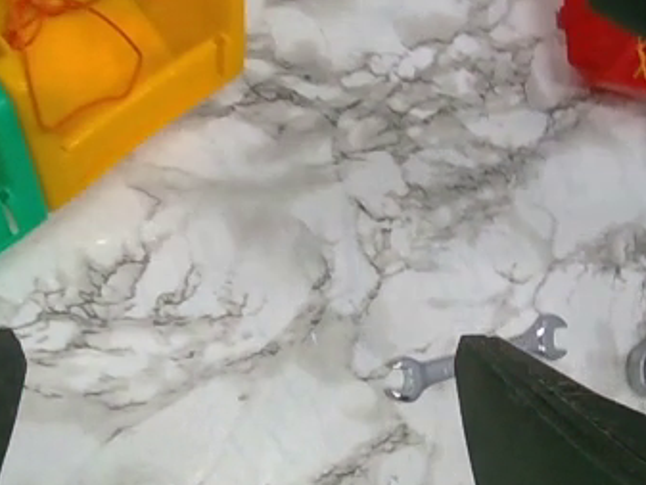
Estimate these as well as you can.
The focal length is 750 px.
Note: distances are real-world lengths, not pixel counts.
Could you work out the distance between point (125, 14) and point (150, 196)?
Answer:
8.9 cm
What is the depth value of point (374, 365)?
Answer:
41.7 cm
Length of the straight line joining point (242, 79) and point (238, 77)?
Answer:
0.2 cm
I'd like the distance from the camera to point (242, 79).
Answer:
39.6 cm
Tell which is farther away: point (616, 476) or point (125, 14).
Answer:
Point (125, 14)
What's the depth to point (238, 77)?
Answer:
39.5 cm
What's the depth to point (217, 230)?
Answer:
37.6 cm
